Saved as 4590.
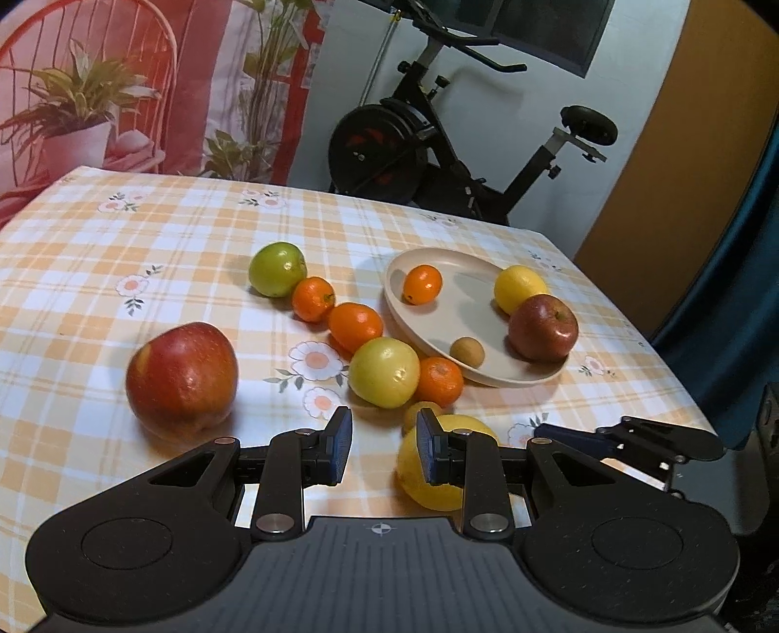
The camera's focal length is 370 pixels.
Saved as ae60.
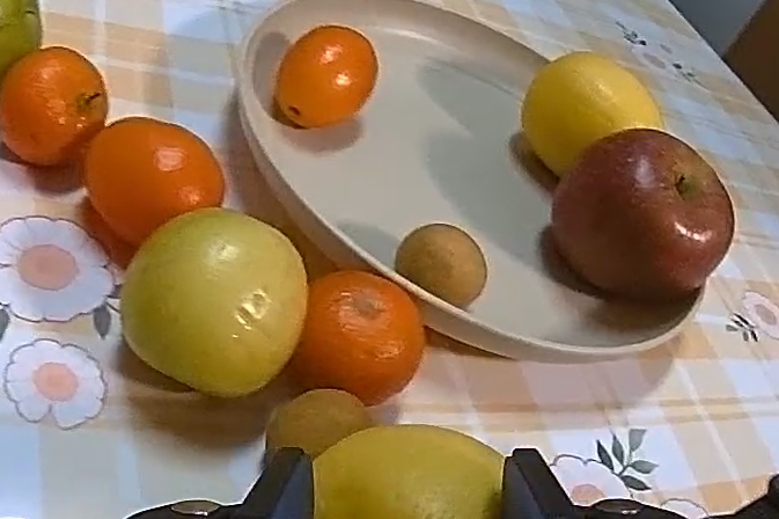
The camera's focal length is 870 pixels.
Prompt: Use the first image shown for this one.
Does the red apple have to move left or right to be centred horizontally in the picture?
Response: Right

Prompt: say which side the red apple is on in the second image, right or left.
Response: Right

